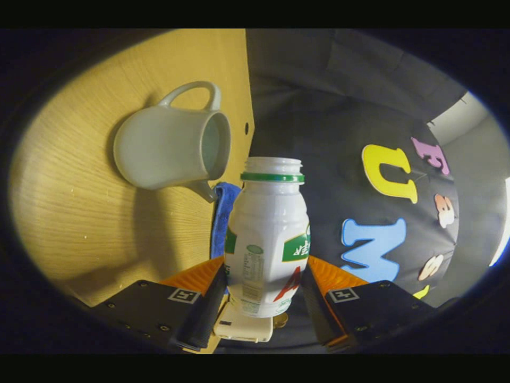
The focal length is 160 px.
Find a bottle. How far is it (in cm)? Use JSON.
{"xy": [267, 241], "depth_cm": 9.1}
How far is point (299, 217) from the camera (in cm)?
9.6
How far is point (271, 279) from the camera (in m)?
0.10
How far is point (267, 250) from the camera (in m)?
0.09
